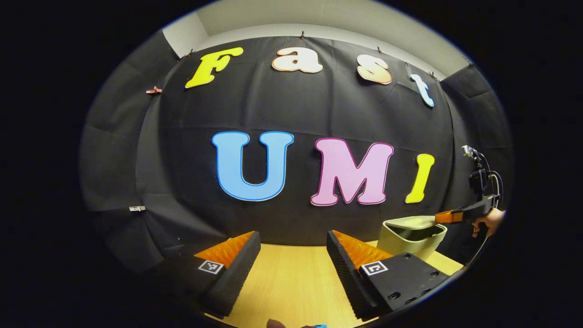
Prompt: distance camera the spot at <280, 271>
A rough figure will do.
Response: 46 centimetres

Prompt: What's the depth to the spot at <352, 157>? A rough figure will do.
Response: 54 centimetres

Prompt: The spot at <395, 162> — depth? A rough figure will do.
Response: 54 centimetres

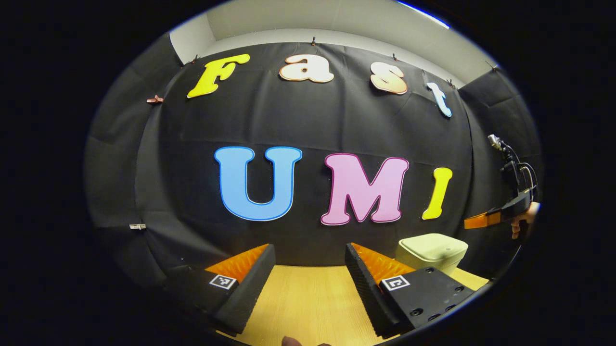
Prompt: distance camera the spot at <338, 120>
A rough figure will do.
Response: 54 centimetres

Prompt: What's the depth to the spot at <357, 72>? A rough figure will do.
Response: 54 centimetres

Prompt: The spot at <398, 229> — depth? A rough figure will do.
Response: 57 centimetres

